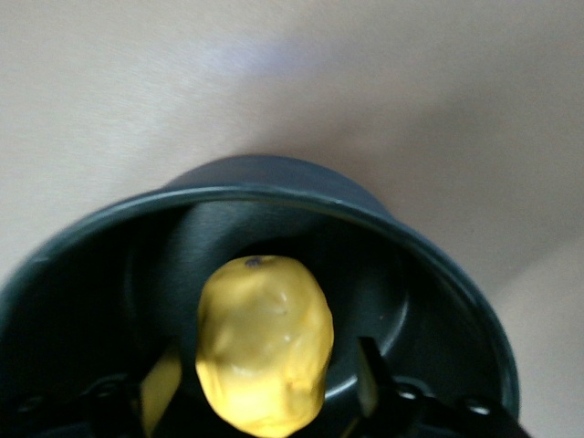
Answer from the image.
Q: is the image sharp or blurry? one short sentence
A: The image is somewhat blurry and soft.
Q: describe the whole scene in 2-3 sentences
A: A yellow, rounded object that looks like a fruit or vegetable sits inside a dark round container. Dark gripper fingers reach in from the bottom edge on either side of it. The container is against a plain beige surface with soft shadows.
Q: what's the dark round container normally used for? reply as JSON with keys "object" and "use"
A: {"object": "dark round container", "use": "holding things, such as food"}
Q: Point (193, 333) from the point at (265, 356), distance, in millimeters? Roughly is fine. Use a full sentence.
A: Measured point to point, point (193, 333) and the point at (265, 356) are 74 mm apart.
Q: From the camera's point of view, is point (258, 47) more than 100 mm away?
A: Yes
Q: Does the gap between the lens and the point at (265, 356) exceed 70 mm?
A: Yes
